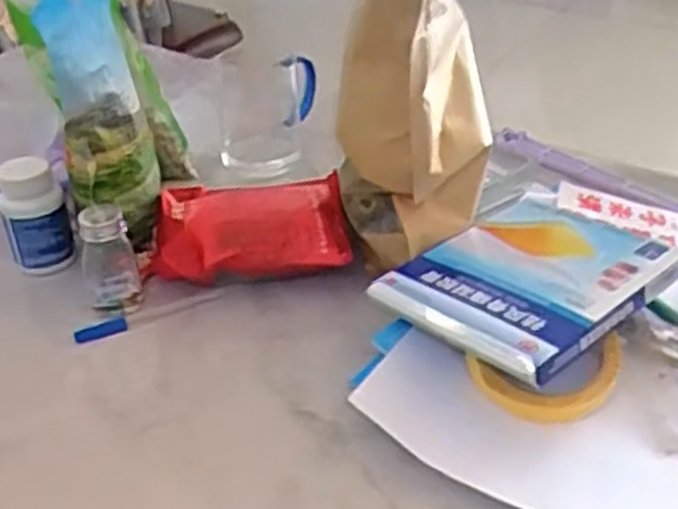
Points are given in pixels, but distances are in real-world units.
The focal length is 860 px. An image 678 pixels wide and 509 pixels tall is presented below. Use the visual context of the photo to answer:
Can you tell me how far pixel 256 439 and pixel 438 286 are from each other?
0.157 meters

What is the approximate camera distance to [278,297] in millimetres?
693

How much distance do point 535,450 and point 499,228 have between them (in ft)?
0.657

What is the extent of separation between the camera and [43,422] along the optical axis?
580 millimetres

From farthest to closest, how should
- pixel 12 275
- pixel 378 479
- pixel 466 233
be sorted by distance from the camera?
pixel 12 275 → pixel 466 233 → pixel 378 479

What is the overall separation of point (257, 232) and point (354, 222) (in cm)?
7.6

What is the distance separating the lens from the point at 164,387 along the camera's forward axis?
60.1 centimetres

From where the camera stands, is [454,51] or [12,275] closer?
[454,51]

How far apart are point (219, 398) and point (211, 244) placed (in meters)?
0.129

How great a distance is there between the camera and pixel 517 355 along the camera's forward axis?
0.508 meters

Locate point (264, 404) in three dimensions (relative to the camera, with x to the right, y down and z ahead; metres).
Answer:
(-0.051, 0.102, 0.584)

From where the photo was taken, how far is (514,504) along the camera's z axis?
49.5cm

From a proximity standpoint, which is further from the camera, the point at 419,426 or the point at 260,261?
the point at 260,261

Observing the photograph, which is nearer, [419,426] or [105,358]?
[419,426]

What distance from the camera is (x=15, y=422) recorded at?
0.582 m

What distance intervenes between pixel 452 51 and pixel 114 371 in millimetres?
332

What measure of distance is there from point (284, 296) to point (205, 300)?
0.204 ft

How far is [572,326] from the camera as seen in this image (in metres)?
0.535

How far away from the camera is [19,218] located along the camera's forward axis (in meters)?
0.730

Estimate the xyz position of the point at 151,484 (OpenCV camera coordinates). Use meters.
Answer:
(-0.117, 0.143, 0.538)

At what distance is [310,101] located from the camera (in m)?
0.905

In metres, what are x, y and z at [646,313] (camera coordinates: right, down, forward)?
(0.210, 0.040, 0.591)

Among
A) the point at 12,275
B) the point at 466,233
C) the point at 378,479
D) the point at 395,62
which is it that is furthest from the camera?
the point at 12,275
